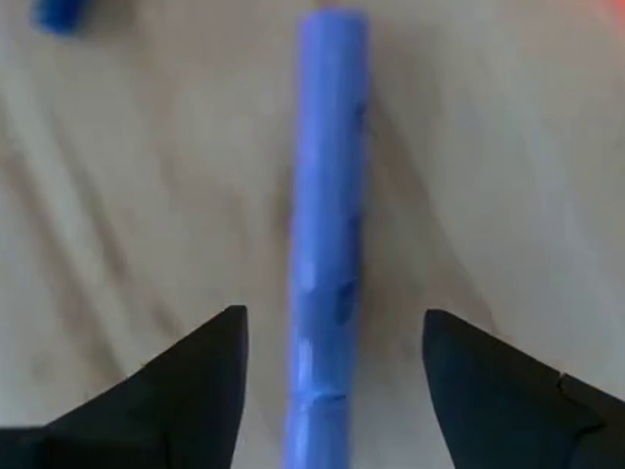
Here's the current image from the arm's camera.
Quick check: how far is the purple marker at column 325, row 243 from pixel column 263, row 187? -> 26mm.
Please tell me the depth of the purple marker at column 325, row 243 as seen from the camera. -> 116mm.
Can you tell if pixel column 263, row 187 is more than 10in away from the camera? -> No.
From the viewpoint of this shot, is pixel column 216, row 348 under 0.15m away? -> Yes.
